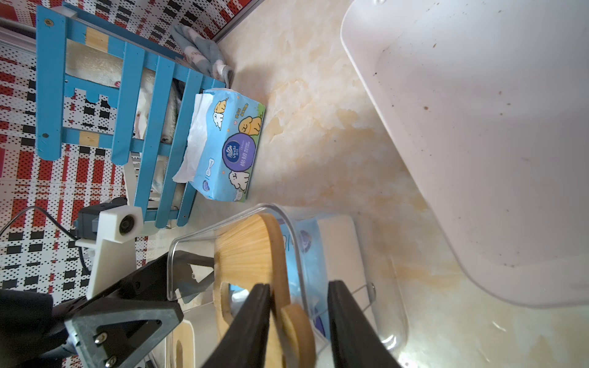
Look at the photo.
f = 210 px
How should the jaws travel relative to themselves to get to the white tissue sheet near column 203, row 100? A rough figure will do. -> 140 millimetres left / 52 millimetres up / 256 millimetres forward.
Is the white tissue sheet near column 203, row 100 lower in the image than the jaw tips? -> No.
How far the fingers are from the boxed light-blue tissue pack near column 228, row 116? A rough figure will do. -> Approximately 226 millimetres.
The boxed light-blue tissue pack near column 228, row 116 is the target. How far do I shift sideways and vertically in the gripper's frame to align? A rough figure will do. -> 89 millimetres left / 39 millimetres up.
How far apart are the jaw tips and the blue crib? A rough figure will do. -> Approximately 362 millimetres.
